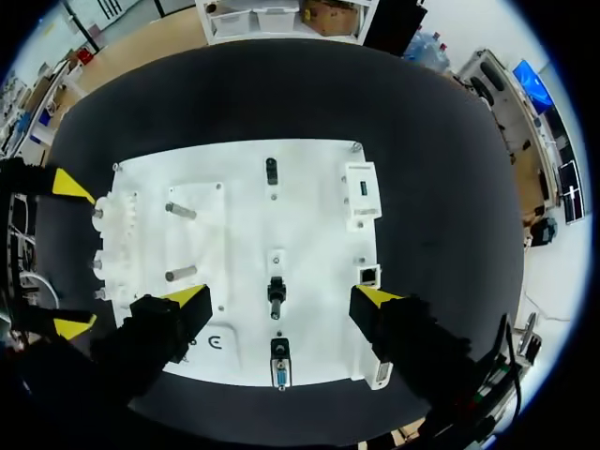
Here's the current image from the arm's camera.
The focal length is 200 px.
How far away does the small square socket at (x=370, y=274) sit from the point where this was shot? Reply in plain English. In this image, the depth of the small square socket at (x=370, y=274) is roughly 14.6 cm.
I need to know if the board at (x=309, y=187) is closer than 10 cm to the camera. no
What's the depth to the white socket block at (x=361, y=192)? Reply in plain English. From where the picture was taken, the white socket block at (x=361, y=192) is about 15.2 cm away.
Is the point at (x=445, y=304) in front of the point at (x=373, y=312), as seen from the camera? no
